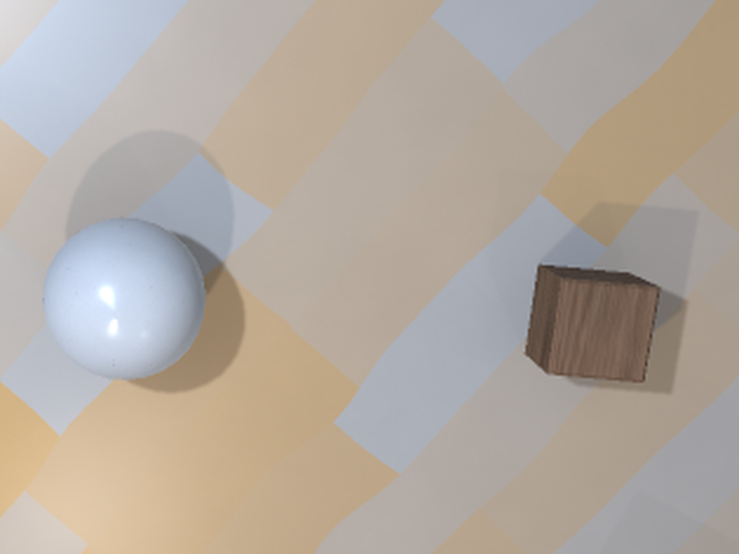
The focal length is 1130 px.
how far is the cube @ [592, 322] from the ball @ [123, 299] in real life

0.191 meters.

does the cube @ [592, 322] sit further than 0.7 meters away from the lens

No.

Compared with the ball @ [123, 299], is pixel [346, 247] farther from the camera?

Yes.

